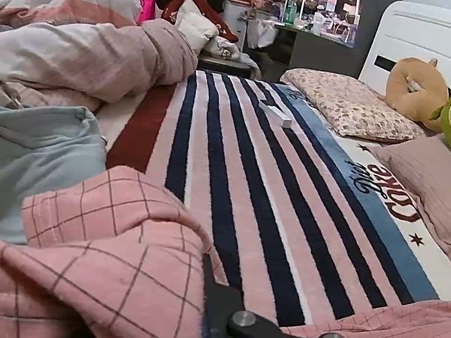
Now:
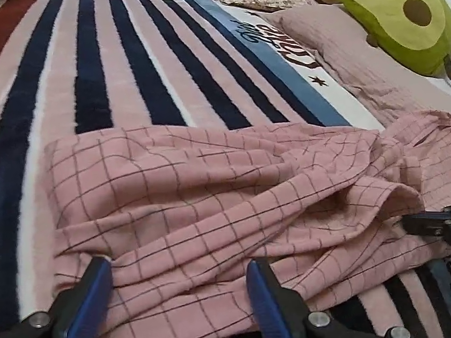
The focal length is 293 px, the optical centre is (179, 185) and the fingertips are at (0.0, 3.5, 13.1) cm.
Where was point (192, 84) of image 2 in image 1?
[310, 260]
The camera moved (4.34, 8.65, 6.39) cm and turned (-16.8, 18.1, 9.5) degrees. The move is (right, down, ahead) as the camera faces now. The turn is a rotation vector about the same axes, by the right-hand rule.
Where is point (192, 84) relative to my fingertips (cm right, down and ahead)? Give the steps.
Match in image 1: (310, 260)
Lens distortion: too large to triangulate
Depth ≈ 32.8 cm
Right of the camera ≈ 1.6 cm
Down from the camera ≈ -11.8 cm
From the fingertips = (right, down, depth) - fingertips = (1.6, -11.8, 32.8) - (0.0, 3.5, 13.1) = (1.6, -15.3, 19.7) cm
Between the fingers? no
